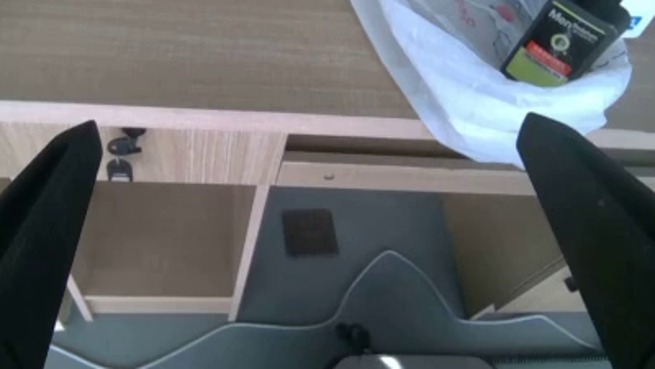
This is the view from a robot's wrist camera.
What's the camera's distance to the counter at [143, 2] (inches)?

Roughly 19 in

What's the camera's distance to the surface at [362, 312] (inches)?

Roughly 44 in

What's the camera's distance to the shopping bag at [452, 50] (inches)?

Roughly 18 in

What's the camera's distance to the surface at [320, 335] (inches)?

Roughly 42 in

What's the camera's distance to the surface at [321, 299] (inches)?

Roughly 44 in

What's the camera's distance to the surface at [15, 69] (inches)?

Roughly 16 in

